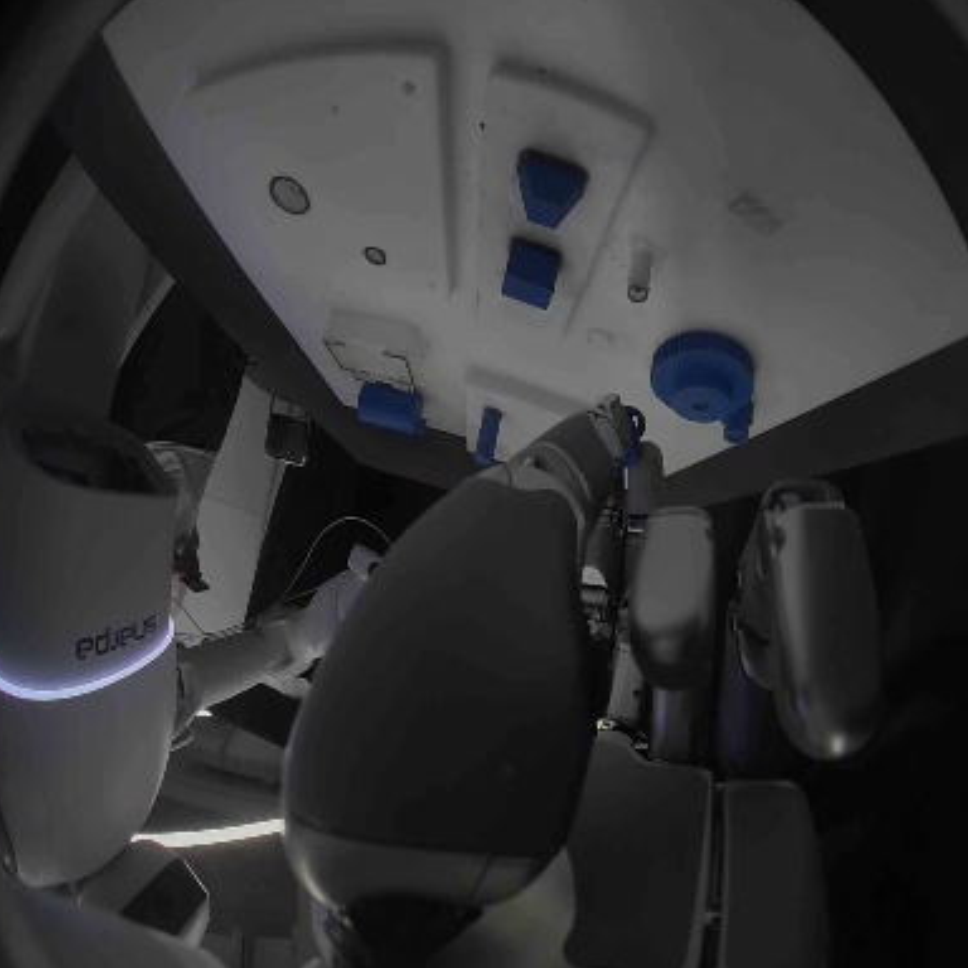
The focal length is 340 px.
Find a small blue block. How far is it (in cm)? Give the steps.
Pixel: (533, 270)
Opposite edges: (524, 300), (537, 246)
Apparent span = sqrt((537 - 524)**2 + (300 - 246)**2) = 56 px
Real span ~ 2.0 cm
Distance = focal length * real span / apparent span = 340 * 2.0 / 56 = 12.1 cm
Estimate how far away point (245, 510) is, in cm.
164.8
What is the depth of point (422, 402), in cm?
31.8
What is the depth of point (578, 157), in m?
0.089
